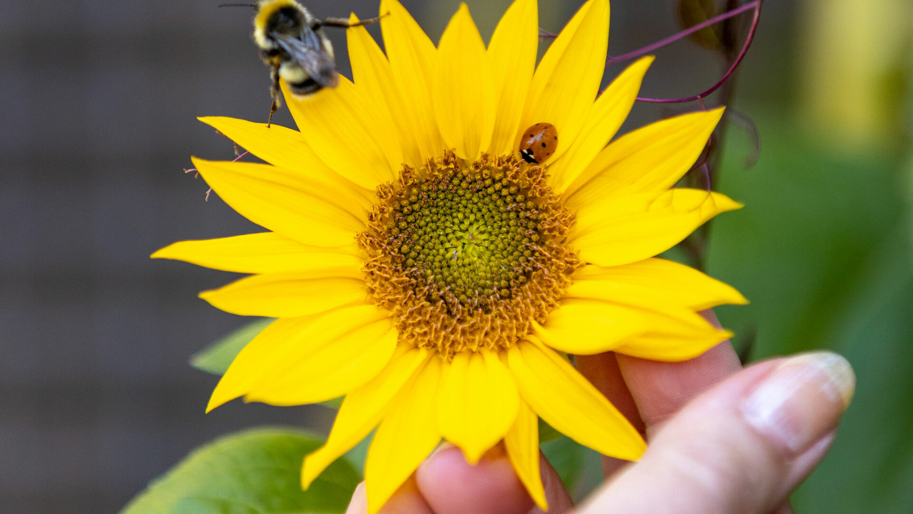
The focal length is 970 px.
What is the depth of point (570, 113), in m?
0.160
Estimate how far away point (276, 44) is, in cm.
15.8
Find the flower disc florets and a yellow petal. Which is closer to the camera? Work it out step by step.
Flower disc florets: at (468, 252), depth ≈ 17.9 cm
Yellow petal: at (259, 254), depth ≈ 15.7 cm
Comparison: 15.7 < 17.9
Answer: yellow petal
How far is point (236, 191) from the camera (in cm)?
15.7
